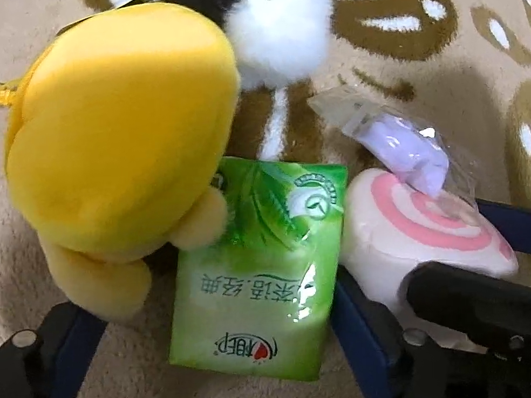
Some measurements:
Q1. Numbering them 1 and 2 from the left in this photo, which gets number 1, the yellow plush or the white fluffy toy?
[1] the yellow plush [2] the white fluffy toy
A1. [1] the yellow plush

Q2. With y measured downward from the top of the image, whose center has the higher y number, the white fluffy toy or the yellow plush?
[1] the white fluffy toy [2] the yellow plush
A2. [2] the yellow plush

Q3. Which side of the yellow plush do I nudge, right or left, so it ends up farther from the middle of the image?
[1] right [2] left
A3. [1] right

